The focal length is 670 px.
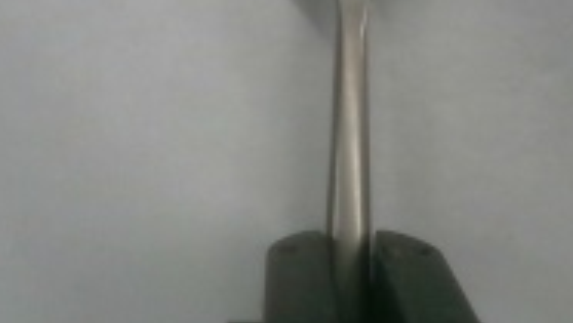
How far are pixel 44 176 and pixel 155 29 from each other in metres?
0.034

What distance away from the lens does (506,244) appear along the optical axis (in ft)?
0.405

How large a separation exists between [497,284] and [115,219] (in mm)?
72

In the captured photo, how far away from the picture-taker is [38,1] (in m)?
0.125

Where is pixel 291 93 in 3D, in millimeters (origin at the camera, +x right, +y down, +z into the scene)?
(1, -12, 125)

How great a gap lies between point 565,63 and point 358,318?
0.066m

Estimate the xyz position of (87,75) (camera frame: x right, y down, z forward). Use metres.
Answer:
(-0.036, -0.015, 0.125)

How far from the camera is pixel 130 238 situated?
0.123 metres

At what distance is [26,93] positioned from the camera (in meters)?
0.124

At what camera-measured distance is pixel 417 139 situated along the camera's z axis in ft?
0.408

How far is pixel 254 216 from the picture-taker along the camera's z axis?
123mm

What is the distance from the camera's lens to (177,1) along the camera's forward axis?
0.412 ft

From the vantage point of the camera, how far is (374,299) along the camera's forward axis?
0.091 metres

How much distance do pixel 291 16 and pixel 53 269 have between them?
0.064m

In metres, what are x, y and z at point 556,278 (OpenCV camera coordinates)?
(0.050, 0.022, 0.123)

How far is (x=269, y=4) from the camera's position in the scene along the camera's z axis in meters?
0.126

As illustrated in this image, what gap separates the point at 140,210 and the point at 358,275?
4.8 centimetres

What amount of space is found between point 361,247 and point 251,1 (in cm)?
5.4
